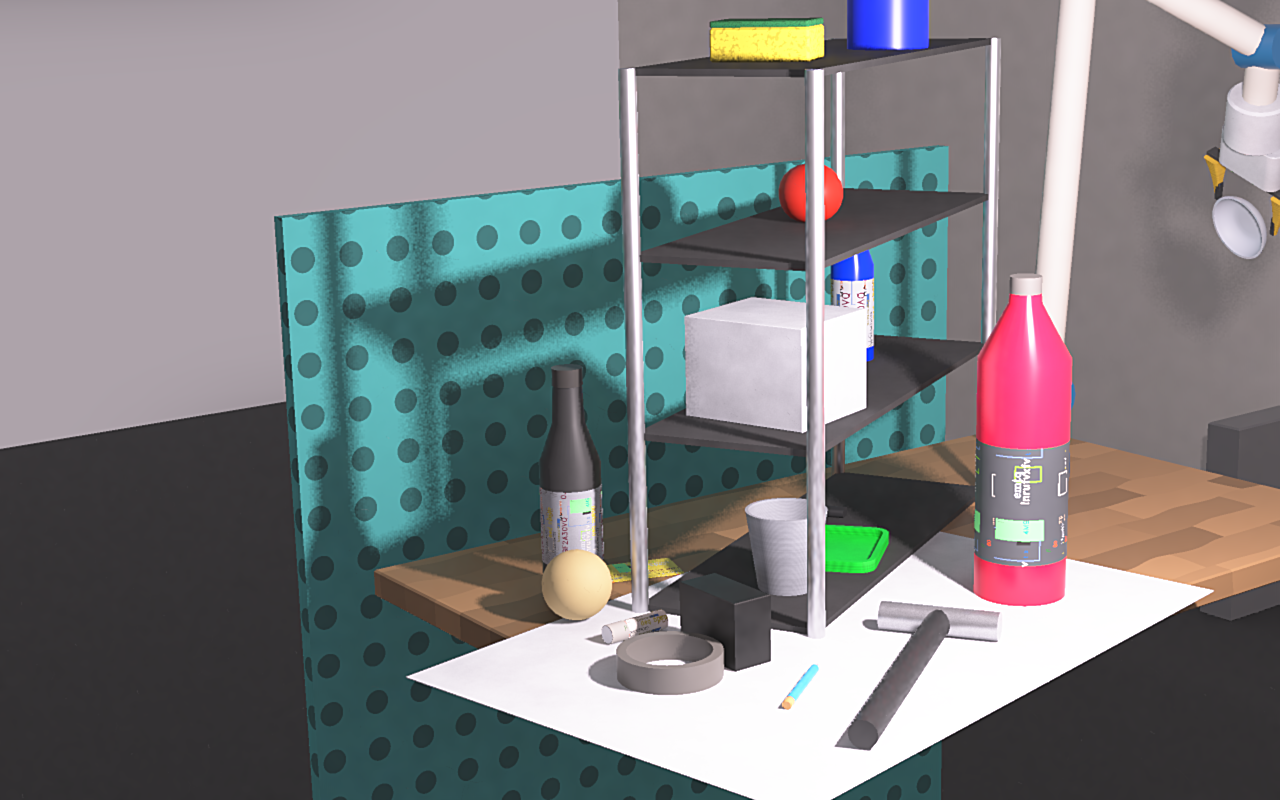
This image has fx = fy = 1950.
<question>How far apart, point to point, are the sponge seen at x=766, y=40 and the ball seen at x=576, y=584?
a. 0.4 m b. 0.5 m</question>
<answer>b</answer>
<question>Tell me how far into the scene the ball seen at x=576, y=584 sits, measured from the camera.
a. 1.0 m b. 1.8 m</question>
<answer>b</answer>
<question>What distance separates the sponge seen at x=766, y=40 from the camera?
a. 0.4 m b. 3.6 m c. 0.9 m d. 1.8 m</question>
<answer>d</answer>
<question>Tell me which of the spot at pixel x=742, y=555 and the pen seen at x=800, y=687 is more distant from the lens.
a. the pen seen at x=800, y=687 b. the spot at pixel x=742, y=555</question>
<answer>b</answer>
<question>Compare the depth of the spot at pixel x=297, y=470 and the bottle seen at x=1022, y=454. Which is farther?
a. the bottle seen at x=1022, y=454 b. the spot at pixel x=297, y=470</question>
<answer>b</answer>
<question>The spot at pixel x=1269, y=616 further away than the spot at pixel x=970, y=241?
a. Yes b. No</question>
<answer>b</answer>
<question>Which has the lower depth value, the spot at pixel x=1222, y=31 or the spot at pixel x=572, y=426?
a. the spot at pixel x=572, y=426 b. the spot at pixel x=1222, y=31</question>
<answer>a</answer>
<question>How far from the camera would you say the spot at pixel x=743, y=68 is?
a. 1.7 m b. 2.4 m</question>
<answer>a</answer>
